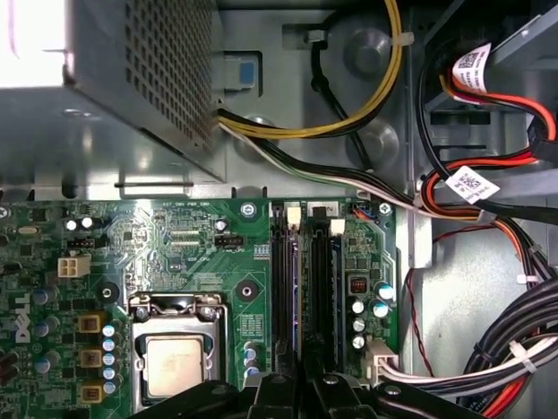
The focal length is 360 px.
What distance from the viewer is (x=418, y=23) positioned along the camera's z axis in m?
0.197

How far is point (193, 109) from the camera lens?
125 mm

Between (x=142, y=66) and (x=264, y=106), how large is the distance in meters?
0.129

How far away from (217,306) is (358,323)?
7.3 centimetres

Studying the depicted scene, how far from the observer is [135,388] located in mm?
181

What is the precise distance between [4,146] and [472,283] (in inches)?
8.79

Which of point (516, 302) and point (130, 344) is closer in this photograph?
point (516, 302)

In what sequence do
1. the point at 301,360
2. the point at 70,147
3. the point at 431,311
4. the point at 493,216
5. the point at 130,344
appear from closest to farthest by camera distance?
the point at 70,147 < the point at 301,360 < the point at 493,216 < the point at 130,344 < the point at 431,311

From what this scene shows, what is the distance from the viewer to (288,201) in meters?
0.190

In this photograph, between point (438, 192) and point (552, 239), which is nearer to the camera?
point (438, 192)

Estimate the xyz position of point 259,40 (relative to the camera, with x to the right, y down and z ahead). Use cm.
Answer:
(-1.1, -9.5, 20.2)

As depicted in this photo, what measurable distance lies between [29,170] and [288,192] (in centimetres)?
11.9

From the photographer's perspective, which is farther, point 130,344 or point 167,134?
point 130,344

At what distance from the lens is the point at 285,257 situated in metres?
0.178

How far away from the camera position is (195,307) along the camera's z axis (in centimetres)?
18.3

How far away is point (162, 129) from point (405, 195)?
130 mm

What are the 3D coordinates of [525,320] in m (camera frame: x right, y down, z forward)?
(0.096, 0.043, 0.138)

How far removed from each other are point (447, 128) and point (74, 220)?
0.680ft

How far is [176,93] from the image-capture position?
0.104 meters

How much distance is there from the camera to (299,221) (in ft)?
0.577

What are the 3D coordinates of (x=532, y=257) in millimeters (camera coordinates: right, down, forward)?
(111, 21, 154)

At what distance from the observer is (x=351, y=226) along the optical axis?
189mm

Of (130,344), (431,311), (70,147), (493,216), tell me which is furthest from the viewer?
(431,311)
